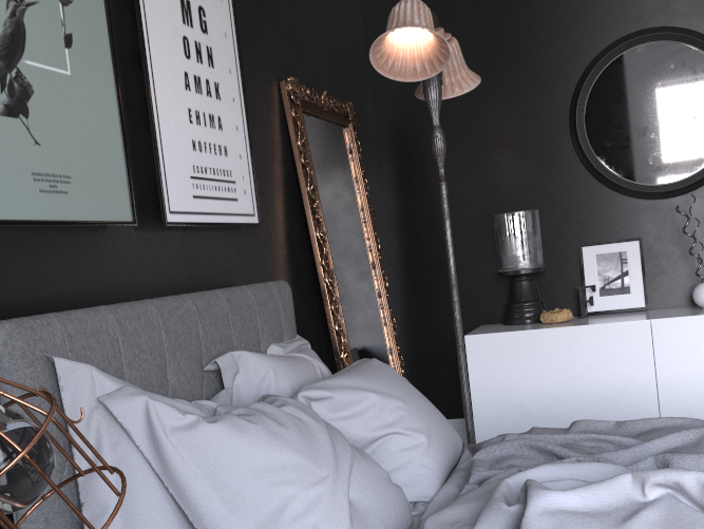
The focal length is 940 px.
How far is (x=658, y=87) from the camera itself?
5.22m

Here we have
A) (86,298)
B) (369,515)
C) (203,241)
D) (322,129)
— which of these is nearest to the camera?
(369,515)

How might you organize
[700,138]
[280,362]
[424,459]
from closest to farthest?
[424,459], [280,362], [700,138]

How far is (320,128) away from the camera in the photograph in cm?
460

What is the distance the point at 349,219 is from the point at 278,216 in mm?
796

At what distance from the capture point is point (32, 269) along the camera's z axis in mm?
2349

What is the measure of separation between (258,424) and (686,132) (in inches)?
149

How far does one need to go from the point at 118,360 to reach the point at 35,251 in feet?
1.15

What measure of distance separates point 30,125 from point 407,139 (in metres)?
3.54

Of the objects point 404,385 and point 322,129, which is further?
point 322,129

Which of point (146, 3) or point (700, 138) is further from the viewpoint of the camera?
point (700, 138)

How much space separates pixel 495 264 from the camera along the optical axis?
18.2 feet

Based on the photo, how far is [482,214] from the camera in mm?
5549

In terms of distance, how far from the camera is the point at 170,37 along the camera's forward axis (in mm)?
3142

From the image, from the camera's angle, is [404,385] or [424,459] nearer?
[424,459]

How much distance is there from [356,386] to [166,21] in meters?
1.36

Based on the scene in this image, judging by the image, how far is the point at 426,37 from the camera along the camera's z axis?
3.85 m

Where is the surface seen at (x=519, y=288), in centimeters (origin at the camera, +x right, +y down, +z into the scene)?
(93, 14, 525)

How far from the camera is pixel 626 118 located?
17.3 ft

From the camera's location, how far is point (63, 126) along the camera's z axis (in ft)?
8.13

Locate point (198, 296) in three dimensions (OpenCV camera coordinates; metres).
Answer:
(-0.48, 0.10, 2.91)

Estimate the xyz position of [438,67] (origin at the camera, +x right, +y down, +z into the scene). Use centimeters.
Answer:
(34, -79, 381)

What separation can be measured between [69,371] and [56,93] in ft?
2.62
